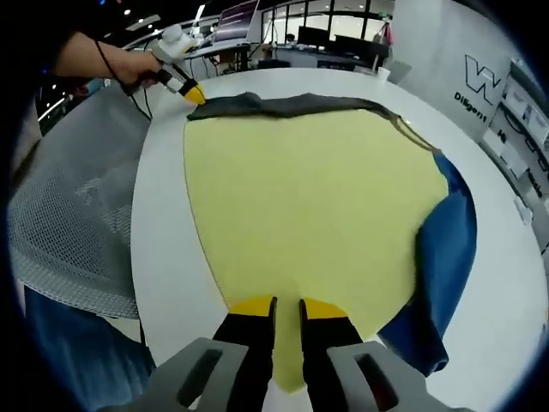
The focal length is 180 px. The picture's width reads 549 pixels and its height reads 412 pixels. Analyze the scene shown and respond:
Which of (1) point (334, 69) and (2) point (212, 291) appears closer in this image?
(2) point (212, 291)

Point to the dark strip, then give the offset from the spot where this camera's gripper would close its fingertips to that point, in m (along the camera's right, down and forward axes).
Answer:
(292, 105), offset (0.001, -0.258, 0.166)

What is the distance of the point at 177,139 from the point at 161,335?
10.76 inches

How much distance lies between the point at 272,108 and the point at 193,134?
0.14m

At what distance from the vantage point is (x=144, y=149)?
0.23 metres

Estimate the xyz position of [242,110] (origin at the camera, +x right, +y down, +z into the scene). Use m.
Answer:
(-0.076, -0.186, 0.279)

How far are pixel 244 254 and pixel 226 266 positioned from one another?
0.056ft

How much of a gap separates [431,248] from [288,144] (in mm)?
207

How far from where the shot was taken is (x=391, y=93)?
510 millimetres

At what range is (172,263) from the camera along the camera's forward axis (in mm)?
131

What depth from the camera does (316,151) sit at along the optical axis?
22.0 centimetres

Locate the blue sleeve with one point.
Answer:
(442, 257)

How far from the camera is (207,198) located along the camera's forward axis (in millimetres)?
171

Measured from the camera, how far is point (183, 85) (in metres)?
0.25

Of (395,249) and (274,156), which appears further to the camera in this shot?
(274,156)

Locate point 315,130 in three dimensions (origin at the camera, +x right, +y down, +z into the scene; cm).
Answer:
(4.5, -12.7, 25.2)

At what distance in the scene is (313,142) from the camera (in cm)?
23.3

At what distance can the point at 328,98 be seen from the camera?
32.6 cm

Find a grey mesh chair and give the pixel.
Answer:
(77,214)
